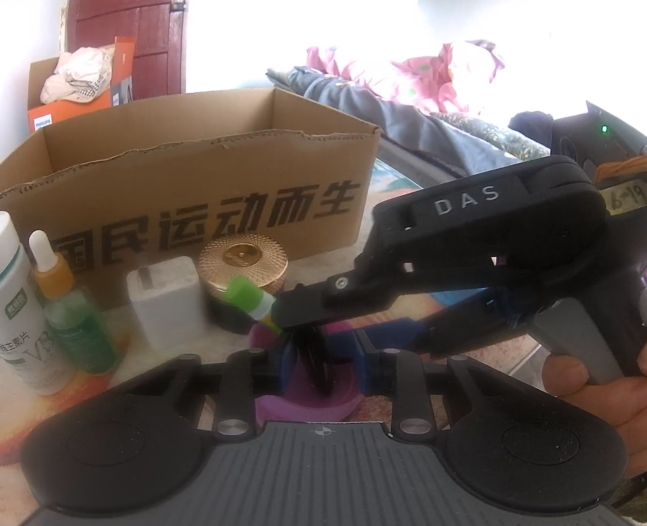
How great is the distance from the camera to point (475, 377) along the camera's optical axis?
0.08m

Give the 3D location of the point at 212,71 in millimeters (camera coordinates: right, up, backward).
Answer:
(-698, 1201, -1585)

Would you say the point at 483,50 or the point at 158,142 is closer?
the point at 158,142

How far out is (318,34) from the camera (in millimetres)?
1672

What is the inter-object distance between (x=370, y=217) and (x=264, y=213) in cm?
15.3

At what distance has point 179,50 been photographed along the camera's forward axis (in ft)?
4.57

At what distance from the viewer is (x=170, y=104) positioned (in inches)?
11.39

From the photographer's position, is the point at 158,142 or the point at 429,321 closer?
the point at 429,321

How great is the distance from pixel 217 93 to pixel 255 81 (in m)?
1.77

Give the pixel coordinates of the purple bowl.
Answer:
[307, 405]

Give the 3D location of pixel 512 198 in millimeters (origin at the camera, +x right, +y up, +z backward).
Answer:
(57, 20, -80)

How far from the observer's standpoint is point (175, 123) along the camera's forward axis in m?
0.31

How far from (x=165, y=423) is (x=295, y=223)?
0.605 ft

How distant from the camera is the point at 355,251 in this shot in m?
0.28

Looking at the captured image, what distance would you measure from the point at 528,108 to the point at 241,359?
979 millimetres

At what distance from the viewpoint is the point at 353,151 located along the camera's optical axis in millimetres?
212

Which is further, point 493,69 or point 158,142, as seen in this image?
point 493,69

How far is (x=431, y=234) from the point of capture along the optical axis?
85mm
